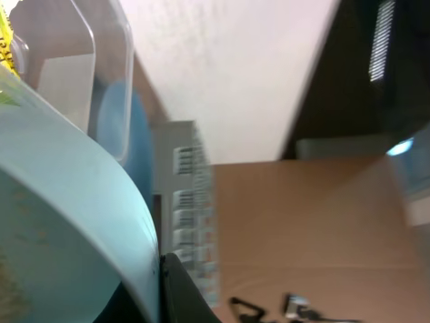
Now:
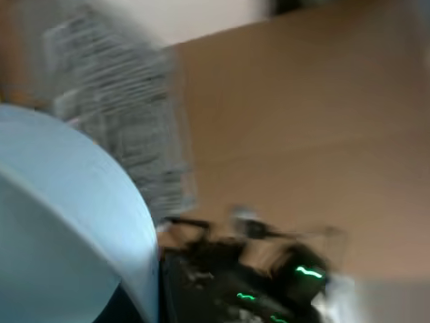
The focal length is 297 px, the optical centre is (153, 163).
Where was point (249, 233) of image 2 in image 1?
[308, 315]
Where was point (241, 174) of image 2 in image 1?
[258, 282]
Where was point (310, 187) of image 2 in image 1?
[319, 304]
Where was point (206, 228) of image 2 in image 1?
[260, 312]
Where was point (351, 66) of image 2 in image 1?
[350, 208]
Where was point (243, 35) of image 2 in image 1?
[266, 169]
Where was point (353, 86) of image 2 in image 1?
[352, 223]
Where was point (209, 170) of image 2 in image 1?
[230, 274]
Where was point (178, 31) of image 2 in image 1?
[218, 156]
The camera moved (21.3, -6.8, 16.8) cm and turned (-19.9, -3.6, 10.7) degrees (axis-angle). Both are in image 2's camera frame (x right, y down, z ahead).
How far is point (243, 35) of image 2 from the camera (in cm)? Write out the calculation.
Same point in image 1: (266, 169)
Lens distortion: small
Corrected for the turn = (266, 169) rotated by (19.9, 3.6, -10.7) degrees = (286, 36)
Parallax in x = 286 - 243 = 43 px
Pixels from centre = 286 - 153 = 133 px
Depth = (focal length * move right - pixels from centre * move ahead) / parallax = (297 * 21.3 - 133 * 16.8) / 43 = (6326.1 - 2234.4) / 43 = 4091.7 / 43 = 95.2 cm
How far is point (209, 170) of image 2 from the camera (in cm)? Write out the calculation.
Same point in image 1: (230, 274)
Lens distortion: small
Corrected for the turn = (230, 274) rotated by (19.9, 3.6, -10.7) degrees = (255, 151)
Parallax in x = 255 - 209 = 46 px
Pixels from centre = 255 - 153 = 102 px
Depth = (focal length * move right - pixels from centre * move ahead) / parallax = (297 * 21.3 - 102 * 16.8) / 46 = (6326.1 - 1713.6) / 46 = 4612.5 / 46 = 100.3 cm
